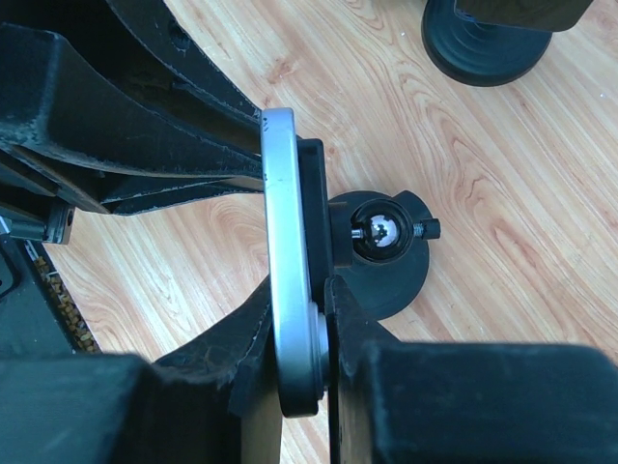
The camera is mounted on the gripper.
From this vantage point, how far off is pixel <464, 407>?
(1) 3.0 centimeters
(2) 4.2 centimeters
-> (1)
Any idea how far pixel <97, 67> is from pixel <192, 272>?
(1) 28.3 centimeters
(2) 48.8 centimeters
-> (1)
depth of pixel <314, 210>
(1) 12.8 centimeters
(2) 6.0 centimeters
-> (1)
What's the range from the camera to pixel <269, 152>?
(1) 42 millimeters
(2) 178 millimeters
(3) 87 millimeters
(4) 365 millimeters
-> (3)
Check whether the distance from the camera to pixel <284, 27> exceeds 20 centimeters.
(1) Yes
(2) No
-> (1)
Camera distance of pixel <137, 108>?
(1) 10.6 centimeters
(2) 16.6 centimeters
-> (1)
